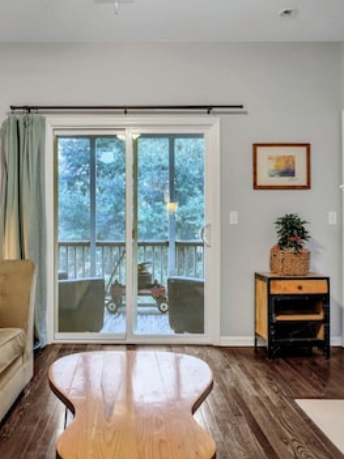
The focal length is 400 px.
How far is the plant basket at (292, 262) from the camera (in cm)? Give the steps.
Opposite edges: (269, 261), (310, 261)
Actual span ≈ 34.9 cm
Span in pixels = 310 - 269 = 41 px
Depth = focal length · actual span / span in pixels = 400 · 34.9 / 41 = 340.5 cm
